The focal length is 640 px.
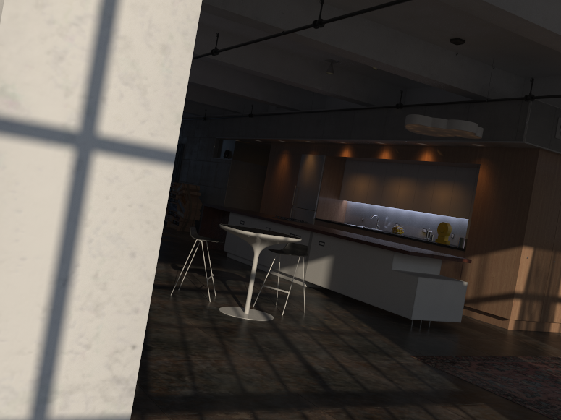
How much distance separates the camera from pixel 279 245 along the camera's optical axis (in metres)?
11.1

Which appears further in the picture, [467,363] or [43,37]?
[467,363]

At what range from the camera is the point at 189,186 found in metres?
17.7

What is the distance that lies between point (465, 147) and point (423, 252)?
9.73 ft

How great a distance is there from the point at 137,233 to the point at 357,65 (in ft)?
34.9

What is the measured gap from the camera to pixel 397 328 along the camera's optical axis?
26.0 feet

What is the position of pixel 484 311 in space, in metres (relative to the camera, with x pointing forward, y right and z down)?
(9.85, 3.16, 1.58)

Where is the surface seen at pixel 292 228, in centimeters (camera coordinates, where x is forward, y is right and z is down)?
(1088, 20, 32)

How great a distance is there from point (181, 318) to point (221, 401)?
238 cm

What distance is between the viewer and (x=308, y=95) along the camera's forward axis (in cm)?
1514

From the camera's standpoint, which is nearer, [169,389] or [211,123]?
[169,389]

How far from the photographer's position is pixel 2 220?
51.7 inches

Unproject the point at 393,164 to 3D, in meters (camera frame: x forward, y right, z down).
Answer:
(12.94, 2.29, -0.93)

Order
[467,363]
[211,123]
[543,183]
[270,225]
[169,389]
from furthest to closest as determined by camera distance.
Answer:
[211,123], [270,225], [543,183], [467,363], [169,389]

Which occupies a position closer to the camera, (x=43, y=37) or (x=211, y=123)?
(x=43, y=37)

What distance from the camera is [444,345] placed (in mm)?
7355

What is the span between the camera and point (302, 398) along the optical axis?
4.48 m

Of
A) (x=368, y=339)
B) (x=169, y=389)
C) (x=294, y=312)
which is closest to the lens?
(x=169, y=389)

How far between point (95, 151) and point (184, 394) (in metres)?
3.08

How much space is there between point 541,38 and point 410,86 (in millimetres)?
6010

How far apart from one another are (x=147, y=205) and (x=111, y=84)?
279 millimetres

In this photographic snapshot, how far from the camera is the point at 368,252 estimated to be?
9.04 metres

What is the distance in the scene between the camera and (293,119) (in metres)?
14.5
